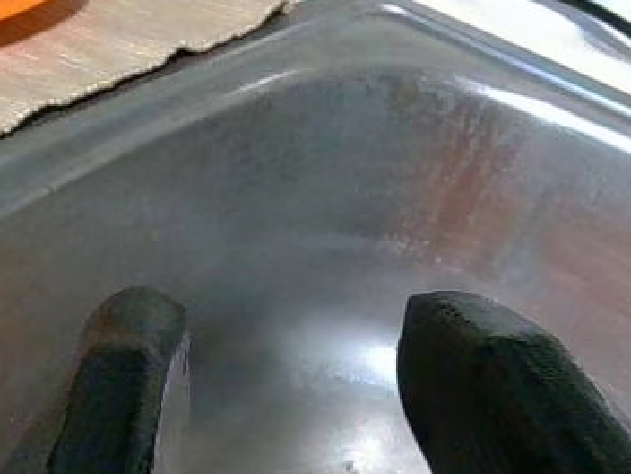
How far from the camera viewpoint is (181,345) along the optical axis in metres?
0.083

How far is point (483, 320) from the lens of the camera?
8.4 cm

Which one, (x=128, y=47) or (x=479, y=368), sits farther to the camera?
(x=128, y=47)

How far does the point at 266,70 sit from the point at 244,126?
0.024 m

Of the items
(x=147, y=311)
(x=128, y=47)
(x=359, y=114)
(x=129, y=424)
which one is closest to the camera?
(x=129, y=424)

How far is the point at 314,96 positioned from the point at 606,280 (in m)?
0.152

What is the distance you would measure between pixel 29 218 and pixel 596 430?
0.160m

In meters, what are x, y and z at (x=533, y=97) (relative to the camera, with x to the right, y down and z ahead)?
(0.090, -0.058, 0.317)

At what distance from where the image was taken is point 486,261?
13.64 inches

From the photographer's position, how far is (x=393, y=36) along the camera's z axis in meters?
0.330

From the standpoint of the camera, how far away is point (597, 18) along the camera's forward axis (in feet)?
1.240

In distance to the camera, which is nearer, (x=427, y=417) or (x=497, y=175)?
(x=427, y=417)

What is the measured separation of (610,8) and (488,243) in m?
0.143

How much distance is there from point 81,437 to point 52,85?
0.571ft

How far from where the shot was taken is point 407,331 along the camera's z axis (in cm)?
10.1

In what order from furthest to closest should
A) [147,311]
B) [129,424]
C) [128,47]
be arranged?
1. [128,47]
2. [147,311]
3. [129,424]

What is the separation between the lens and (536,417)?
0.226 feet

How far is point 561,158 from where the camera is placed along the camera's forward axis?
0.317m

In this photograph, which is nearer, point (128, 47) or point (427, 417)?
point (427, 417)

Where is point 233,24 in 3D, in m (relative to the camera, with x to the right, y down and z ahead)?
(-0.032, -0.082, 0.280)

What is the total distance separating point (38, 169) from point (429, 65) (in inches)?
7.34

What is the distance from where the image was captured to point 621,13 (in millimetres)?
384

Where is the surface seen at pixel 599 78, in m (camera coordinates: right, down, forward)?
(0.130, -0.073, 0.352)
